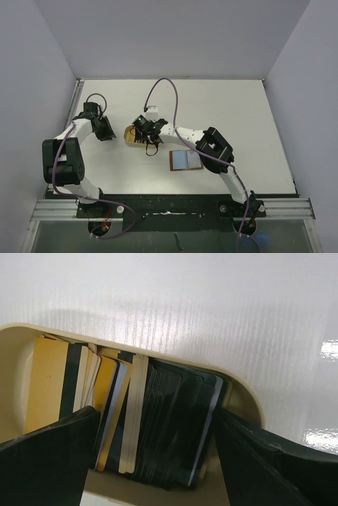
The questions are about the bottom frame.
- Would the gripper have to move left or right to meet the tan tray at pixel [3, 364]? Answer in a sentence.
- With the gripper as reference, the tan tray at pixel [3, 364] sits to the left.
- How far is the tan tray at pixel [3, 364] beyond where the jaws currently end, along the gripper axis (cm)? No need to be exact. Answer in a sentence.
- Ignoring sideways offset, the tan tray at pixel [3, 364] is ahead of the fingertips along the tool axis by 3 centimeters.
